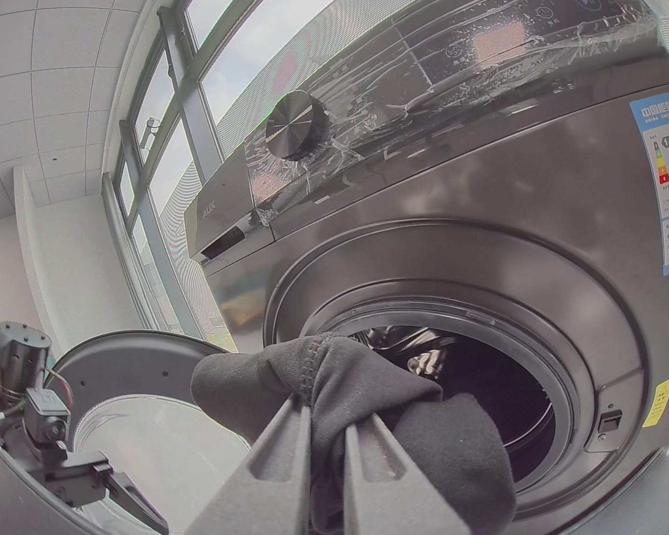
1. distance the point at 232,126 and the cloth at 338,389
148.6 cm
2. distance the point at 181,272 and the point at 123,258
164.5 cm
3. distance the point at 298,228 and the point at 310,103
11.2 cm
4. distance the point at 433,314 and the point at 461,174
10.7 cm
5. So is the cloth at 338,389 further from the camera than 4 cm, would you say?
yes
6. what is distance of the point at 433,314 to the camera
18.6 cm
